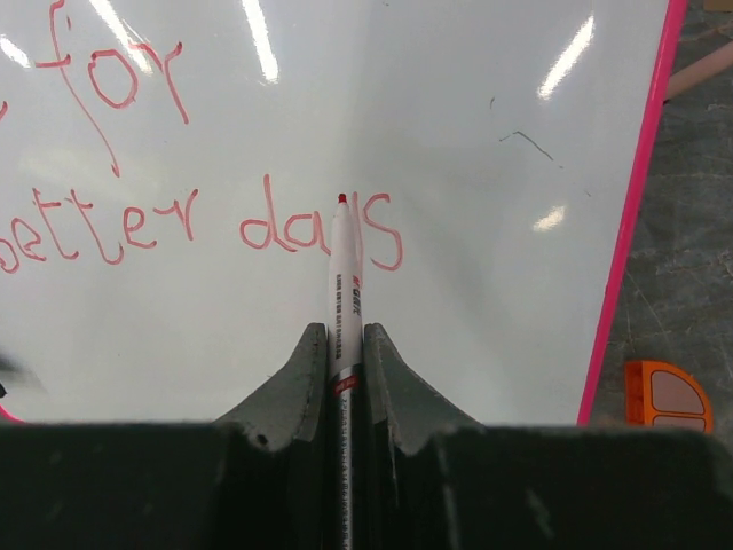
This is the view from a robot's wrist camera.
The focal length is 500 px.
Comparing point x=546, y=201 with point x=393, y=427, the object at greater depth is point x=546, y=201.
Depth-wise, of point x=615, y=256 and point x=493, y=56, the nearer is point x=493, y=56.
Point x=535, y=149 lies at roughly 20.1 cm from the camera.
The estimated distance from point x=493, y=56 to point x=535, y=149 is 4.1 cm.
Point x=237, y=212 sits 24.0 cm from the camera.
